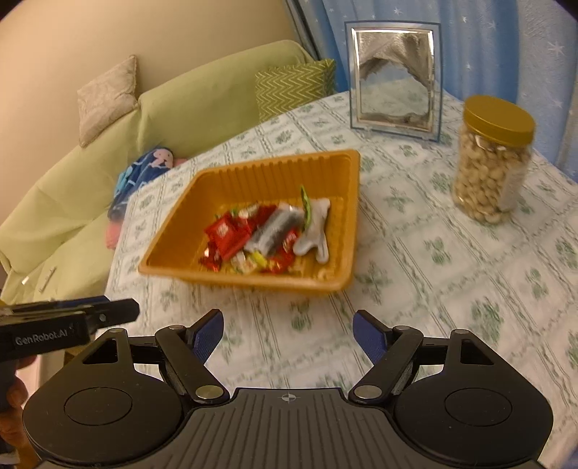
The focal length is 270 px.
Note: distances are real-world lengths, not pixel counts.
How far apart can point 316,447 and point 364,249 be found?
28.8 centimetres

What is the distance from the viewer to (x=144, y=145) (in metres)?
1.22

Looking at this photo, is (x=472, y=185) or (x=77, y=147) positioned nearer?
(x=472, y=185)

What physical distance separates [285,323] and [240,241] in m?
0.13

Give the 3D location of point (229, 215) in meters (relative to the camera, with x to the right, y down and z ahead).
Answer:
(-0.084, -0.048, 0.379)

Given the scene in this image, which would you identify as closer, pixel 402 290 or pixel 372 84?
pixel 402 290

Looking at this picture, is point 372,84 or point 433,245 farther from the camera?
point 372,84

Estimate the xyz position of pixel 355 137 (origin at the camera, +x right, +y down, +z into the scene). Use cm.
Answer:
(12.6, -21.3, 47.2)

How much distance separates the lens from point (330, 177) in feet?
1.21

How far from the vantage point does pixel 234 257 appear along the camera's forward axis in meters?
0.36

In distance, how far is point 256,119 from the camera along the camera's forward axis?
1.29 meters

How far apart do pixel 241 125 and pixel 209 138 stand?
0.18 meters

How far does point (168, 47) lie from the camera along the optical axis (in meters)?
1.13

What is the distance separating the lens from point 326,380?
23.5 cm

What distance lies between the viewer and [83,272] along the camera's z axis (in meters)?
1.12

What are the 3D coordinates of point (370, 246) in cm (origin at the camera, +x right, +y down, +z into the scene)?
(9.8, -0.3, 31.3)

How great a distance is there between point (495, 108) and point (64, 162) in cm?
192.8

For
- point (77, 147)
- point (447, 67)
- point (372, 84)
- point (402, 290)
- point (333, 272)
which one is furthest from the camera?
point (77, 147)

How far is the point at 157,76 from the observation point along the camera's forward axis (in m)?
1.22

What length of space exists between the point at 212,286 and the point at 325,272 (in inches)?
5.91

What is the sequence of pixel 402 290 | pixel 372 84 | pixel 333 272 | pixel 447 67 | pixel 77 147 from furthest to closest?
pixel 77 147 → pixel 447 67 → pixel 372 84 → pixel 333 272 → pixel 402 290

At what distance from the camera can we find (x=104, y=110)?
105.8 cm

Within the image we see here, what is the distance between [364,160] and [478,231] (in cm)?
22.1
